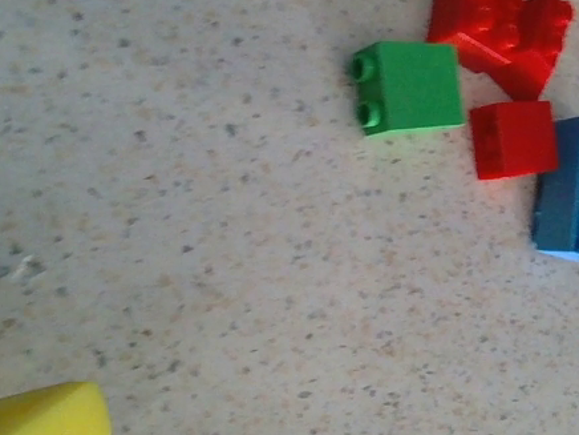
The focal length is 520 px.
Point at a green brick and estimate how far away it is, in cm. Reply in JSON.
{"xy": [408, 81], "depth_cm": 18.6}
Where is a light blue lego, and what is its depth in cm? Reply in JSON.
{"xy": [573, 216], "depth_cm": 23.0}
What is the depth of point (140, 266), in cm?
14.9
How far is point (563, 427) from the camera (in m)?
0.262
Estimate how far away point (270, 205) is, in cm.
17.2
